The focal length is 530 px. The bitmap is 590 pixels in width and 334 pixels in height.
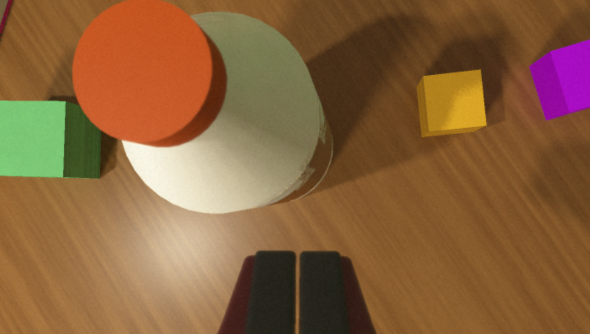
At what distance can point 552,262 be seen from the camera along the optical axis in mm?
283

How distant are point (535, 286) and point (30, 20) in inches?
13.04

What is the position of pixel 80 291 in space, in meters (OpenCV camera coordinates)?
(-0.127, 0.074, 0.311)

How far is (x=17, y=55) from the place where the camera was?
32.2 cm

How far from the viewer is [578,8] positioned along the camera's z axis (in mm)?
287

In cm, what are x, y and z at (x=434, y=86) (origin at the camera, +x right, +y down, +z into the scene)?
(7.0, -4.1, 26.6)

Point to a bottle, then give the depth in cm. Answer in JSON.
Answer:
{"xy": [182, 91], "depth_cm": 10.8}

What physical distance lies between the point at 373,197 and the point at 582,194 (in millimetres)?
111

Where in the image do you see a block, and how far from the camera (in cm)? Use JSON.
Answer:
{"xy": [451, 103], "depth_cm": 26.4}

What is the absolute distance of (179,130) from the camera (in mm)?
108

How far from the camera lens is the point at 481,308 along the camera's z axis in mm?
286

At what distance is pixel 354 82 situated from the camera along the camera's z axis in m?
0.299

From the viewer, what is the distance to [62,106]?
0.275 m

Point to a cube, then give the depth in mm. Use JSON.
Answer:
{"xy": [581, 77], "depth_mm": 255}

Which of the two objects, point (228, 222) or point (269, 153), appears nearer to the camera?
point (269, 153)

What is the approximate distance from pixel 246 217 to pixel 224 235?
0.017m

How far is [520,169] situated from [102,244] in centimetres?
24.2

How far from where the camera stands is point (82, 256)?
0.312 meters
